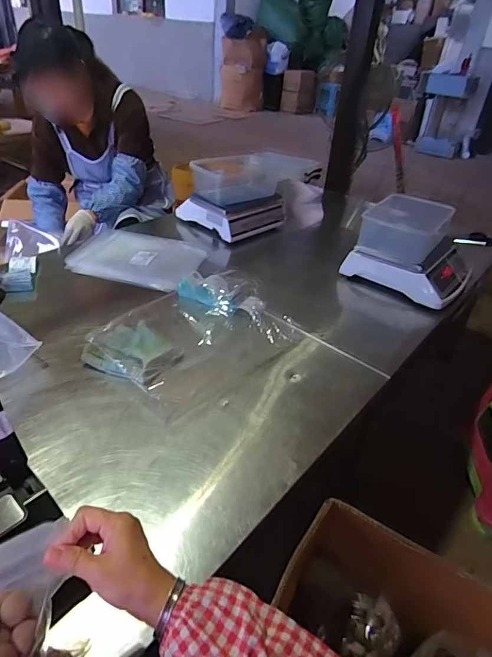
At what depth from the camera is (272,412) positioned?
30.65 inches

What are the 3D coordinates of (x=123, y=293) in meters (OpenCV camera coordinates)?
(-0.351, -0.101, 1.190)

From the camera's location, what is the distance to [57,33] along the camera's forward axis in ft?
4.016

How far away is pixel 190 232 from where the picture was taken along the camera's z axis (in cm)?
147.4

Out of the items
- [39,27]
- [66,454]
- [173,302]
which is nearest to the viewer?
[66,454]

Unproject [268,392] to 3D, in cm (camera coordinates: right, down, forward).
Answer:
(4.5, 12.6, 81.7)

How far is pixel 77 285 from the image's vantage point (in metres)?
1.168

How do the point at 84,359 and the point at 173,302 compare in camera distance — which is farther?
the point at 173,302

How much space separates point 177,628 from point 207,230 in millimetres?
1238

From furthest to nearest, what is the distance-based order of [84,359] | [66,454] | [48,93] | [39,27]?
1. [48,93]
2. [39,27]
3. [84,359]
4. [66,454]

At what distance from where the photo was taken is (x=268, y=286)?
1.435 metres

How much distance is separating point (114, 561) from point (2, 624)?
0.110 metres

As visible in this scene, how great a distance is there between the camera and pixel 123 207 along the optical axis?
1.511 m

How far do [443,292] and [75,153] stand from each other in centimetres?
134.7

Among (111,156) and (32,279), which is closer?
(32,279)

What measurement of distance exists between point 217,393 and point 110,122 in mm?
1162

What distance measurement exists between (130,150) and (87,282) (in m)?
0.604

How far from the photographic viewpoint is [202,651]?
32.2cm

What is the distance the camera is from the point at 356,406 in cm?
78.8

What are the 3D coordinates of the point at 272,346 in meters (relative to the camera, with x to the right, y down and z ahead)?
(0.059, 0.040, 0.912)

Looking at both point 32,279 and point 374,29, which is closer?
point 32,279

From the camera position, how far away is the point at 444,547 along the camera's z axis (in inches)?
50.46

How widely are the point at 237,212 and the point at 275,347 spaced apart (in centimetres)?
60.4
